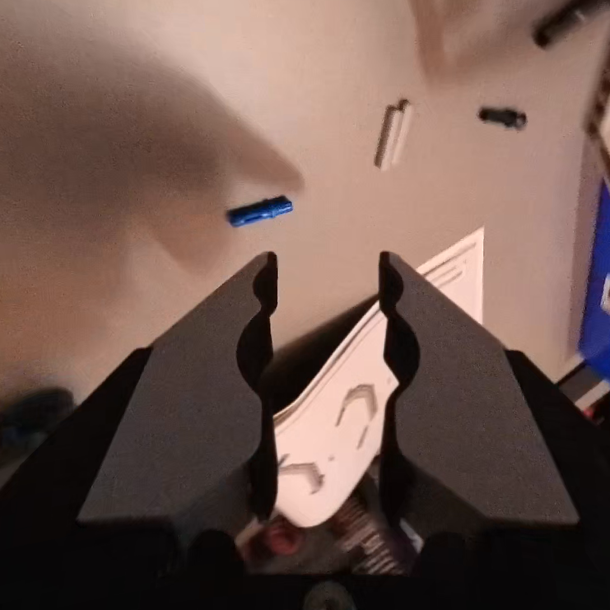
Estimate how far from the lens the surface at (597, 362) is. -> 41 cm
From this vantage point, how far off is the surface at (266, 597)? -> 5 cm
What's the 3D distance the surface at (597, 362) to the surface at (506, 599)? -> 44 cm
How far away does the surface at (357, 403) sit from the point where this was shot? -> 26 cm
